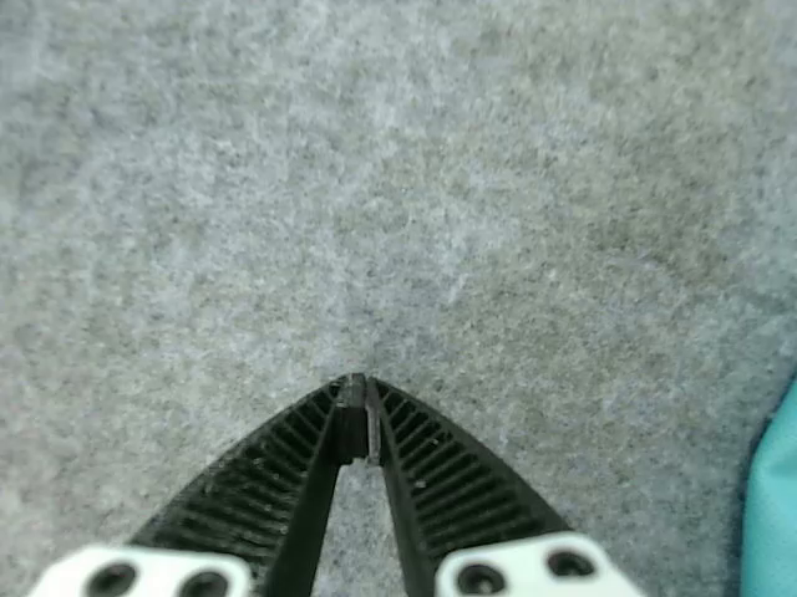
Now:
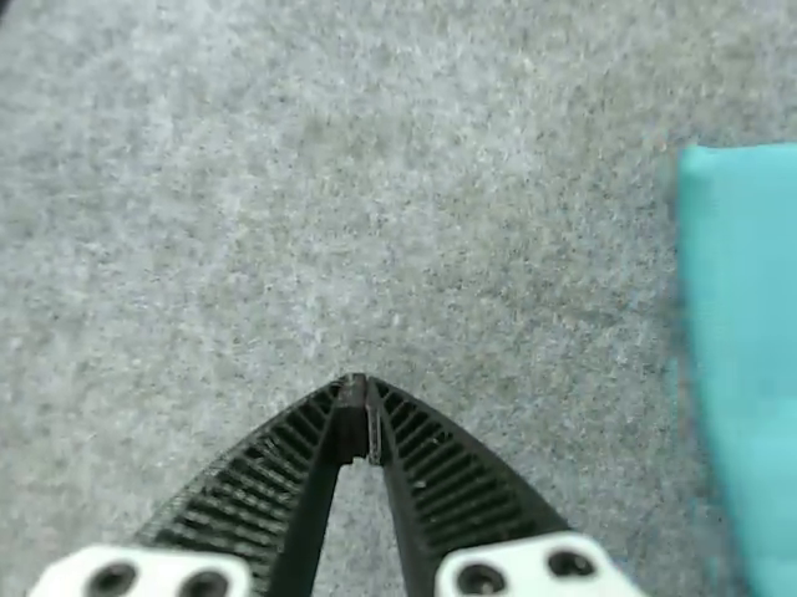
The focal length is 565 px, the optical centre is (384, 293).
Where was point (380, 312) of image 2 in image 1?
[531, 264]
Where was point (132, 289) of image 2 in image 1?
[262, 200]
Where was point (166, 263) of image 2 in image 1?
[302, 175]
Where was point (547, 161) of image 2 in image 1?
[752, 113]
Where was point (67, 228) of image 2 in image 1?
[196, 119]
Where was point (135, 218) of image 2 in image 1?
[273, 118]
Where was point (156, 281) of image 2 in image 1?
[289, 195]
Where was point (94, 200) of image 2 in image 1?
[228, 91]
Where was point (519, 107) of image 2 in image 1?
[733, 44]
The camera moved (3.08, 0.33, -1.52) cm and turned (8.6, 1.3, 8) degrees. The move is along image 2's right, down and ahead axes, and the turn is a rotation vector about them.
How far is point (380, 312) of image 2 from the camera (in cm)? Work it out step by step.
Match in image 1: (531, 264)
Lens distortion: small
Corrected for the turn = (531, 264) rotated by (-8.6, -1.3, -8) degrees = (518, 329)
Disparity in x = 518 - 380 = 138 px
Pixels from centre = 518 - 384 = 134 px
Depth = (focal length · move right - pixels from centre · move ahead) / disparity = (565 · 3.08 - 134 · (-1.52)) / 138 = (1740.2 - (-203.68)) / 138 = 1943.88 / 138 = 14.1 cm
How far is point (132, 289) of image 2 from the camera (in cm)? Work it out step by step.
Match in image 1: (262, 200)
Lens distortion: small
Corrected for the turn = (262, 200) rotated by (-8.6, -1.3, -8) degrees = (244, 304)
Disparity in x = 244 - 132 = 112 px
Pixels from centre = 244 - 384 = -140 px
Depth = (focal length · move right - pixels from centre · move ahead) / disparity = (565 · 3.08 - (-140) · (-1.52)) / 112 = (1740.2 - 212.8) / 112 = 1527.4 / 112 = 13.6 cm
